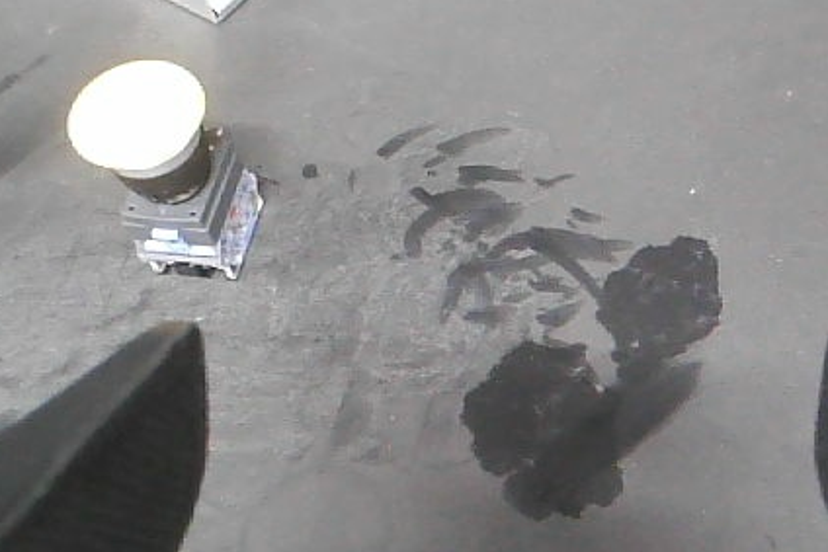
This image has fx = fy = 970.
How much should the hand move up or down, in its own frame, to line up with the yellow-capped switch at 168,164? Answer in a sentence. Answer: Move 1.5in down.
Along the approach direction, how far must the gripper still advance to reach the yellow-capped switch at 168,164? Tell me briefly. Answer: 6.6in along the approach axis.
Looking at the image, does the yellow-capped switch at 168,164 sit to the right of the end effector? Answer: No
